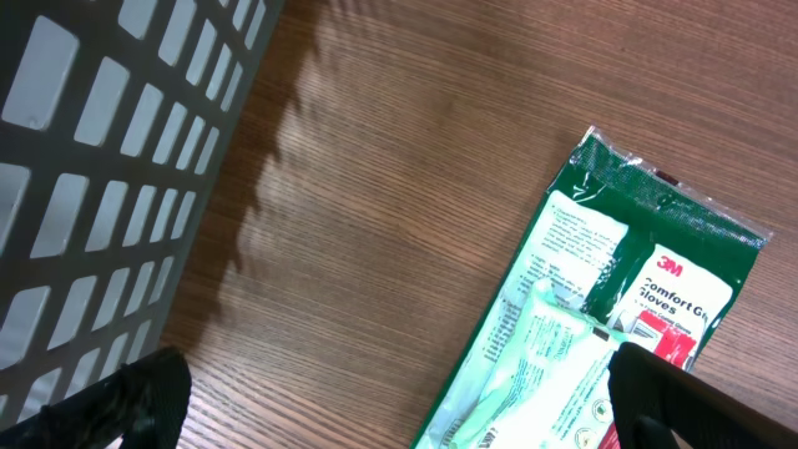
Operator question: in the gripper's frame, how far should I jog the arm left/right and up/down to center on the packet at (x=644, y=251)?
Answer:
15 cm right; 5 cm down.
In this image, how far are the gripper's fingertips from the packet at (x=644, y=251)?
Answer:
22 cm.
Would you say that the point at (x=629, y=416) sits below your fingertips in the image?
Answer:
Yes.
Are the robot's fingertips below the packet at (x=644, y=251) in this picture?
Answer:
Yes.
